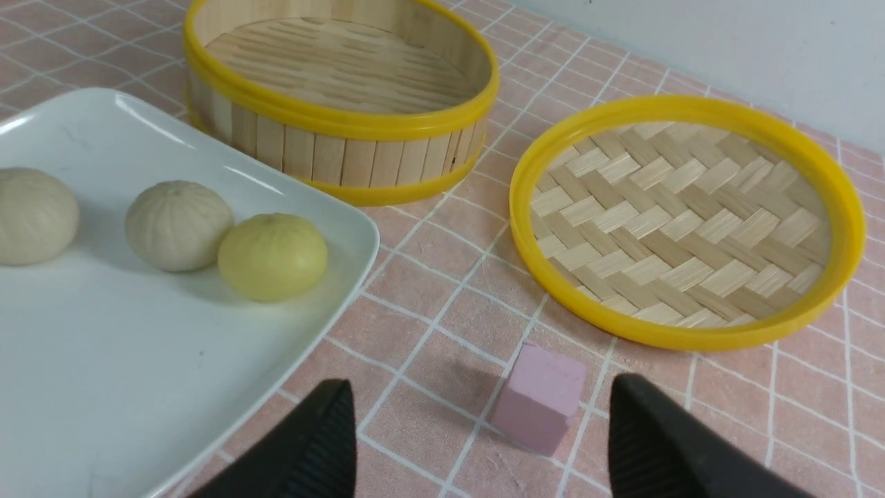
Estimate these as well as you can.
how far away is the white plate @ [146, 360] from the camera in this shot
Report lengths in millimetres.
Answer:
Estimated at 298 mm.
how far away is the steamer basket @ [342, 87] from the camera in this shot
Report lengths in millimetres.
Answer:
Estimated at 471 mm.
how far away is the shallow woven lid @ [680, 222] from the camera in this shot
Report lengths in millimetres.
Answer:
Estimated at 440 mm.
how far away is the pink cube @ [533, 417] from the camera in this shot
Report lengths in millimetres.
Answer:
Estimated at 298 mm.
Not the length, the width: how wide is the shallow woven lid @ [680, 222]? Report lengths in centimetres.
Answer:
Maybe 19.0 cm.
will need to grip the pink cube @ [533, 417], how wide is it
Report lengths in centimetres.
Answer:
The pink cube @ [533, 417]: about 3.5 cm.
